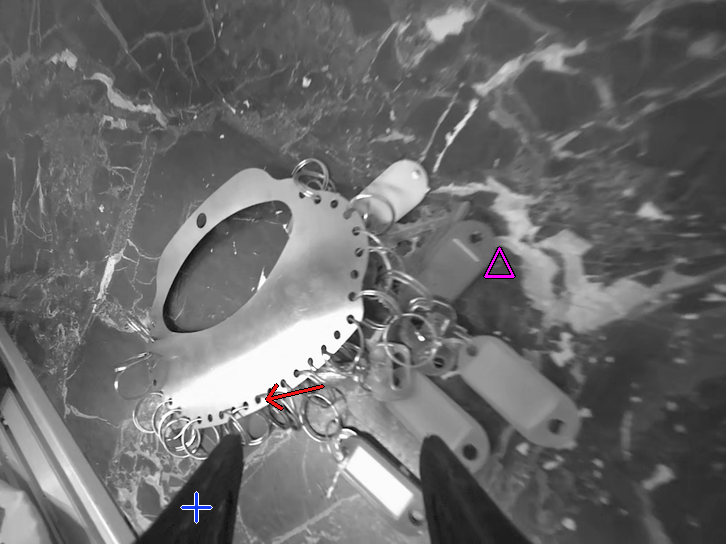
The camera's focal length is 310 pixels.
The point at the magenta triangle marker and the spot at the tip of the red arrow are 13 centimeters apart.
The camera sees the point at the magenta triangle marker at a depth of 14 centimeters.
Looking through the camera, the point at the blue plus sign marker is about 6 centimeters away.
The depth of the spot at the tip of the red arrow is 15 centimeters.
